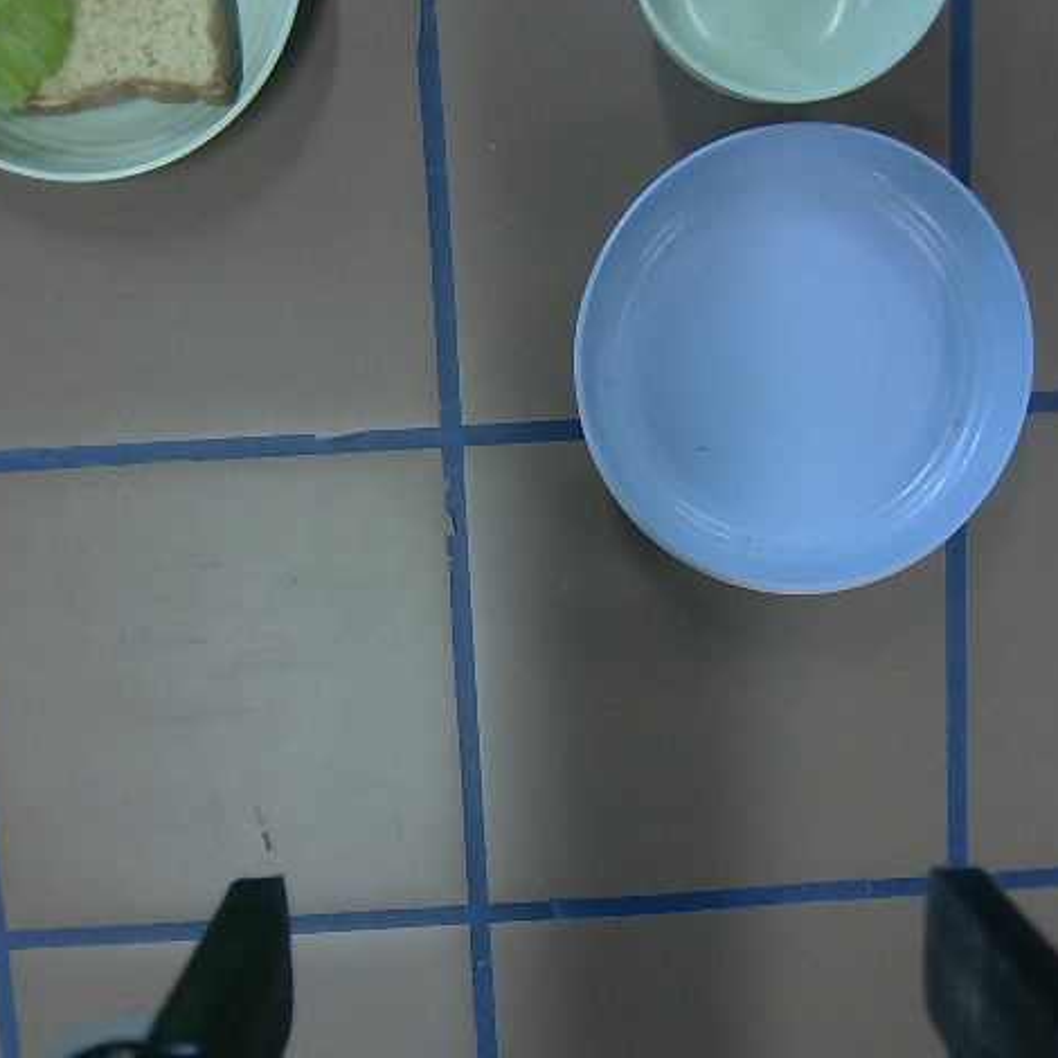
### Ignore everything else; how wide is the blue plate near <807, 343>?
20 cm

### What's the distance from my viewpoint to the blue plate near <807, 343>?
49 cm

